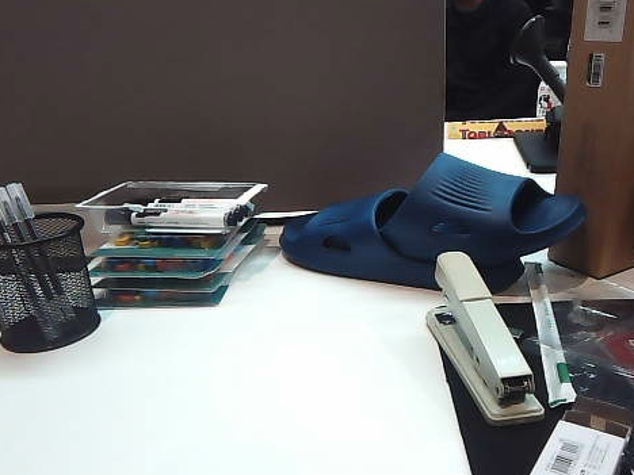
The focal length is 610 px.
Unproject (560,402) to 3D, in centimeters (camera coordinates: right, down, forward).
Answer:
(15.9, 10.8, 39.2)

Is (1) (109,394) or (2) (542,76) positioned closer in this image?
(1) (109,394)

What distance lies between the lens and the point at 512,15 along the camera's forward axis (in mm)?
2425

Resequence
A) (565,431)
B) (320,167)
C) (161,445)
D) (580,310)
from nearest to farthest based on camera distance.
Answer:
(565,431), (161,445), (580,310), (320,167)

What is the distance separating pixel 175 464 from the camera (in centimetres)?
38.0

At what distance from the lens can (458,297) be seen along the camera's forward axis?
44.8cm

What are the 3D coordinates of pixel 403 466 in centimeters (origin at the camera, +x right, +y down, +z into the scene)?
(5.1, 13.7, 36.2)

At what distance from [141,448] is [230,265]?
0.27 m

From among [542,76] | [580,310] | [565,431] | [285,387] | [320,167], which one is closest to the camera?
[565,431]

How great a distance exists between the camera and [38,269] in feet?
1.71

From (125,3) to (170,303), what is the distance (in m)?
0.36

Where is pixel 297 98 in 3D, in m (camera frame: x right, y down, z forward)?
(-0.023, -0.166, 0.745)

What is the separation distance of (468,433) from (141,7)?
59.1 centimetres

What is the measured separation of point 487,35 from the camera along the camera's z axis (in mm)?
2459

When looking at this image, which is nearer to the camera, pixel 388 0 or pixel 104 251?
pixel 104 251

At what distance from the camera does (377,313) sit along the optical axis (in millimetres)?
556

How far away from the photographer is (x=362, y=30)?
0.71 m

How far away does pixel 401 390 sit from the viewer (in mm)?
437

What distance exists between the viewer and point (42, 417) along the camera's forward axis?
440 millimetres

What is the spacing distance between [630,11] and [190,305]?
1.538ft

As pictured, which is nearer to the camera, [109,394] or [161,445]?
[161,445]

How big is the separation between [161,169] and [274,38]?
0.21m

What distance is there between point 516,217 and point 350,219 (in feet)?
0.54
